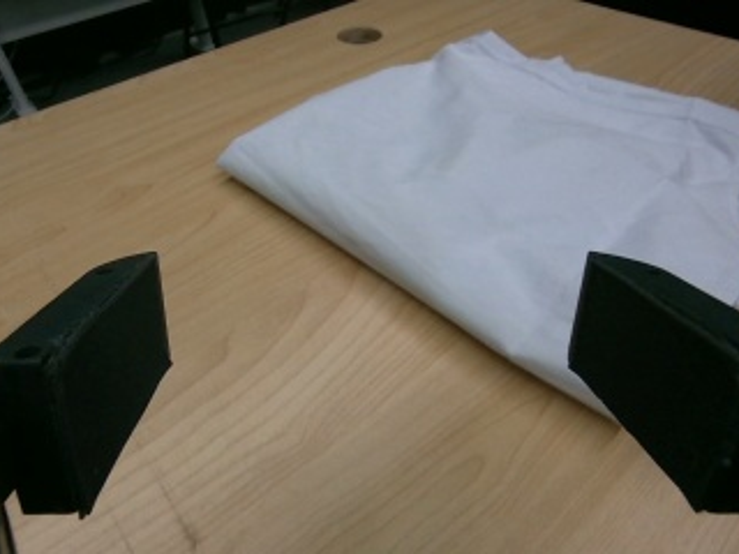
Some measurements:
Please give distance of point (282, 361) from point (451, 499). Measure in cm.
The distance is about 10.3 cm.
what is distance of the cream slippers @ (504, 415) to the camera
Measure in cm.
No cream slippers in view, so I can't say.
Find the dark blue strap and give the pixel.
No dark blue strap in view, so I can't say.
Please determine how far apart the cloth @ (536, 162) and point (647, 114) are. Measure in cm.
I'd say 15.5 cm.
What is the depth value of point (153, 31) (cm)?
216.5 cm or so.
